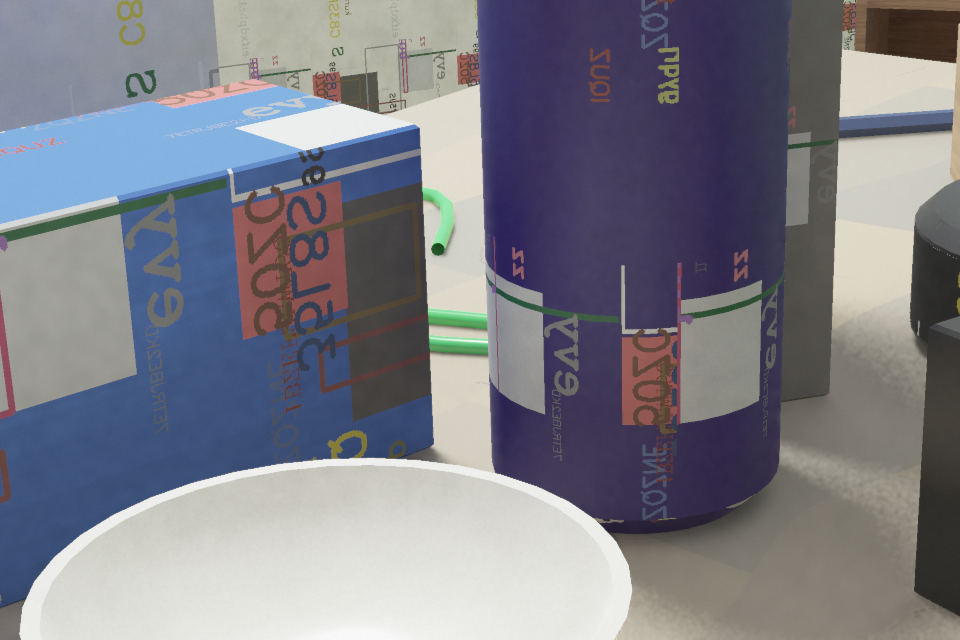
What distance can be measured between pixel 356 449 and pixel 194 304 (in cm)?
5.7

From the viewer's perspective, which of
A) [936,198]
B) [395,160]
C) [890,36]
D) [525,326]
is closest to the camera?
[525,326]

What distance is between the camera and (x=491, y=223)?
372 mm

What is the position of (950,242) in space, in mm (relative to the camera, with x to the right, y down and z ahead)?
(111, -18, 443)

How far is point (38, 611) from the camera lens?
0.30 m

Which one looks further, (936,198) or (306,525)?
(936,198)

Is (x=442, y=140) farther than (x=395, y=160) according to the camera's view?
Yes

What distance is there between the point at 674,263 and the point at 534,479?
0.06 metres

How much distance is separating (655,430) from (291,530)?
7.4 centimetres

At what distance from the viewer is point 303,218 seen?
0.38m

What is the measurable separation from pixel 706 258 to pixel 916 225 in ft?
0.41

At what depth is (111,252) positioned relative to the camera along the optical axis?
0.35 meters

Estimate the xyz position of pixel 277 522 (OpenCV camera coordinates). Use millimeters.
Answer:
(-37, 37, 343)

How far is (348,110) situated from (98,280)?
7.9cm

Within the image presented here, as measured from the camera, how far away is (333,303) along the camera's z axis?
1.286ft

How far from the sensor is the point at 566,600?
317mm

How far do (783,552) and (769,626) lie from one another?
2.9 cm

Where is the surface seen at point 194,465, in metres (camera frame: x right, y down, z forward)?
(-0.058, 0.029, 0.379)

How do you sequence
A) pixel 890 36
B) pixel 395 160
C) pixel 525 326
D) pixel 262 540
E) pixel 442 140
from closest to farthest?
1. pixel 262 540
2. pixel 525 326
3. pixel 395 160
4. pixel 442 140
5. pixel 890 36

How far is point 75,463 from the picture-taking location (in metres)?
0.36

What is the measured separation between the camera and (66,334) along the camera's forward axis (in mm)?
352

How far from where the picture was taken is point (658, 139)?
344 mm

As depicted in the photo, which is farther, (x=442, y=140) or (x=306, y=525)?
(x=442, y=140)
